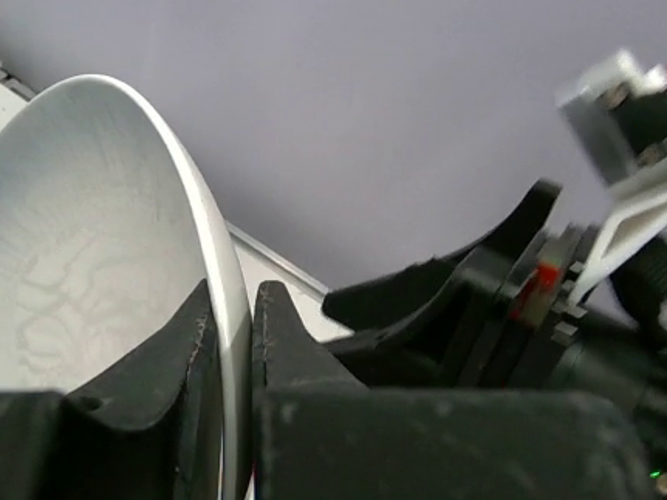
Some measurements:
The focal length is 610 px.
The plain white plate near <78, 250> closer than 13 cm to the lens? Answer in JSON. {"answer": false}
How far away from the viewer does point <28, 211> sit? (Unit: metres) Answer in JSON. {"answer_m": 0.233}
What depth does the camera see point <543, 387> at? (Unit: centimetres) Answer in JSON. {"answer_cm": 19.1}
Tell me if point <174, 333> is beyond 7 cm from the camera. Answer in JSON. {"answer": true}
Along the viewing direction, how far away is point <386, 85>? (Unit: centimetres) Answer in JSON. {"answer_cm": 50.9}
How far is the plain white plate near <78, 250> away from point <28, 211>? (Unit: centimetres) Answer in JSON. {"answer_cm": 3.4}
